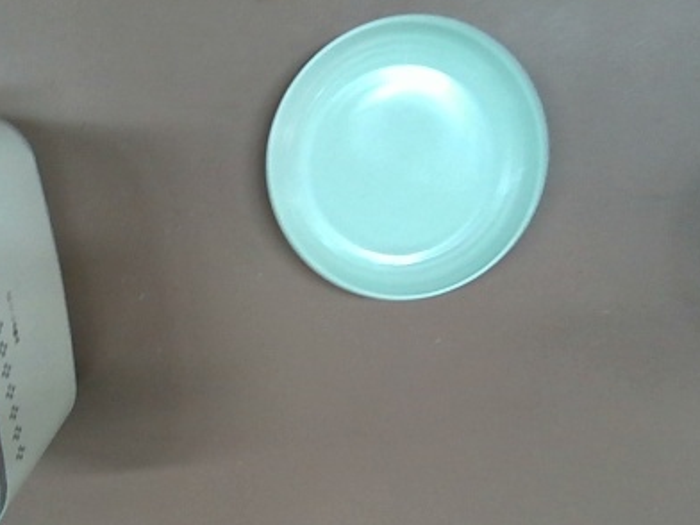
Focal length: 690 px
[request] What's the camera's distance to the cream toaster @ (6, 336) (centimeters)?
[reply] Approximately 37.8 centimeters
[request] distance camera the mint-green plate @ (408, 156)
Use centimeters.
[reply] Approximately 52.2 centimeters
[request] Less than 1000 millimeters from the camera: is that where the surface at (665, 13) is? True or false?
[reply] True
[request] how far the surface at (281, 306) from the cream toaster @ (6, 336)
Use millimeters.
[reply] Approximately 217 millimeters
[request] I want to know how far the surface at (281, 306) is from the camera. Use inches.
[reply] Approximately 21.3 inches
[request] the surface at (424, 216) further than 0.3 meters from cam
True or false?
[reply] True
